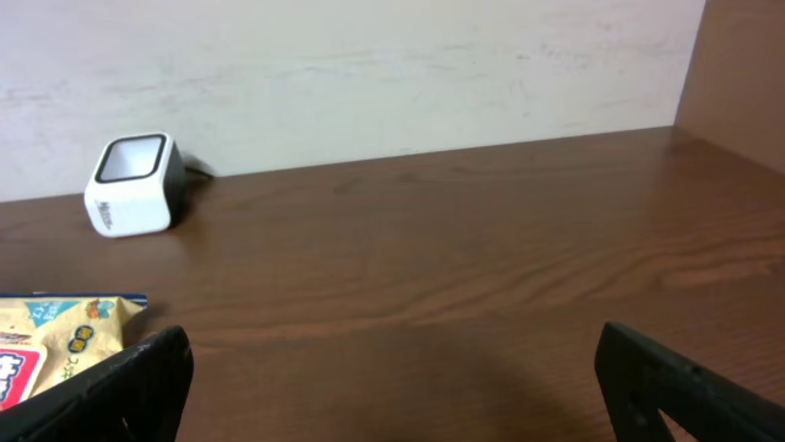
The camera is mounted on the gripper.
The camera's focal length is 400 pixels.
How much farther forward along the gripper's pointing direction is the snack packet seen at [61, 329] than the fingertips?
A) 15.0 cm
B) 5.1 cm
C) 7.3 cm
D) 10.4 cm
A) 15.0 cm
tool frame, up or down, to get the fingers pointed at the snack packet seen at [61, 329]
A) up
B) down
B) down
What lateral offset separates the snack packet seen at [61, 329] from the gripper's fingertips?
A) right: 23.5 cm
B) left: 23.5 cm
B) left: 23.5 cm
